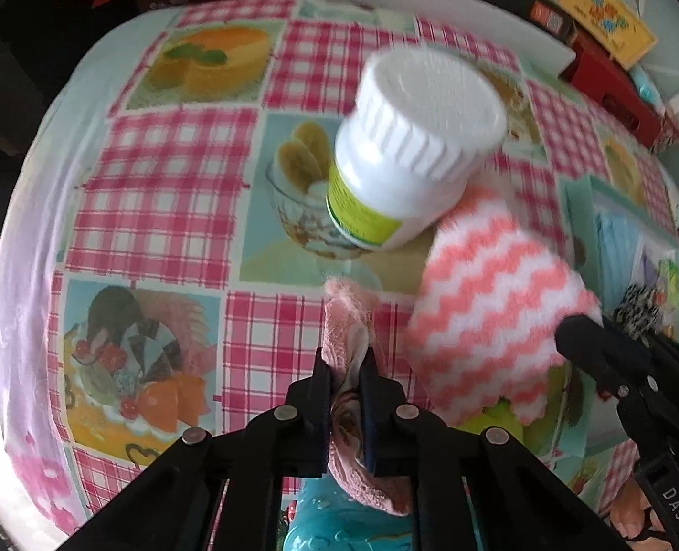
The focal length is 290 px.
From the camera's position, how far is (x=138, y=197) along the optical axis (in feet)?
0.49

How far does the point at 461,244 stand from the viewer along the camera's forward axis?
0.12m

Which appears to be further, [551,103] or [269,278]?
[551,103]

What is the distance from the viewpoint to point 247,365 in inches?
5.80

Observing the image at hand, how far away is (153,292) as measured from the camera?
144 mm

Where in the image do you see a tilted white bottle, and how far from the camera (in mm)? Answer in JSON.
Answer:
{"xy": [414, 154], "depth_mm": 77}

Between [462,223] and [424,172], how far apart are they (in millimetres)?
43

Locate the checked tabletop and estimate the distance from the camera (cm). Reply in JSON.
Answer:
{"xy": [160, 202], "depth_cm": 15.1}

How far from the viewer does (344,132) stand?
105mm

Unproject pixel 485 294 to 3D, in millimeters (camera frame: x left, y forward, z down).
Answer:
(-60, 110, 7)

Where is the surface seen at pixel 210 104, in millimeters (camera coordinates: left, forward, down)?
(91, 166, -120)

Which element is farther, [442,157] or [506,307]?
[506,307]

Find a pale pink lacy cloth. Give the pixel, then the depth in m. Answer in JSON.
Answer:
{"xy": [346, 330], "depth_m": 0.115}

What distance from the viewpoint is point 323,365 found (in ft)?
0.35

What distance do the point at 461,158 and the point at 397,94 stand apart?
26mm

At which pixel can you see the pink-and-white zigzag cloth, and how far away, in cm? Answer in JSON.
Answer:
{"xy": [490, 326], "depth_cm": 10.9}

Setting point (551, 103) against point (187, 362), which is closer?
point (187, 362)

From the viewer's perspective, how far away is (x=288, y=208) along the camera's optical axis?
164 mm

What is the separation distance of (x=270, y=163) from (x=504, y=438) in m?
0.18

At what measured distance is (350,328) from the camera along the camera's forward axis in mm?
116

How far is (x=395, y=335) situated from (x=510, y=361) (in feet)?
0.22
